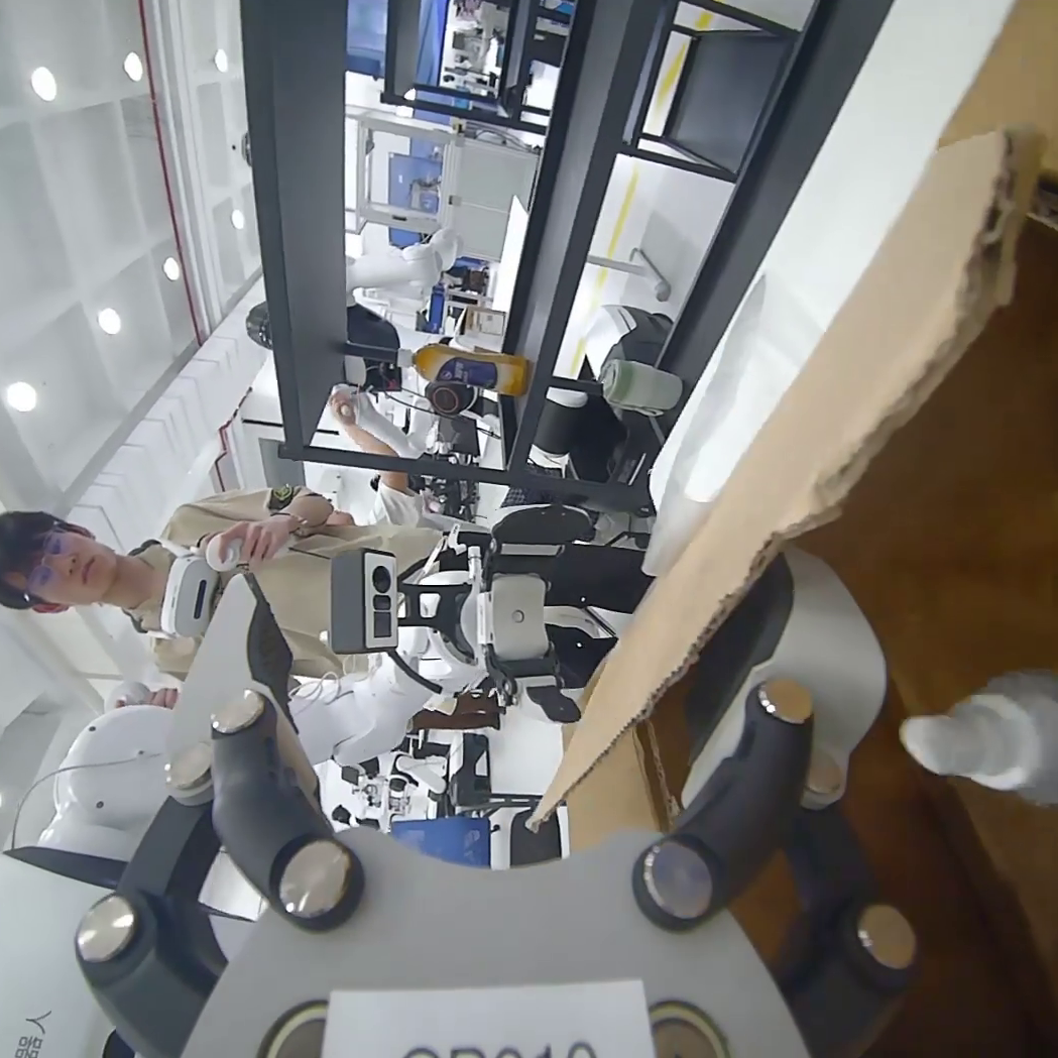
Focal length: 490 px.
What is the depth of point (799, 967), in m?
0.067
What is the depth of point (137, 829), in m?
0.425
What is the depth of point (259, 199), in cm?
46.8
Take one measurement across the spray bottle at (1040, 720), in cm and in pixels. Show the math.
Physical span ≈ 3.6 cm
Edges: (1040, 672), (1040, 805)
Span in the image = 805 - 672 = 133 px
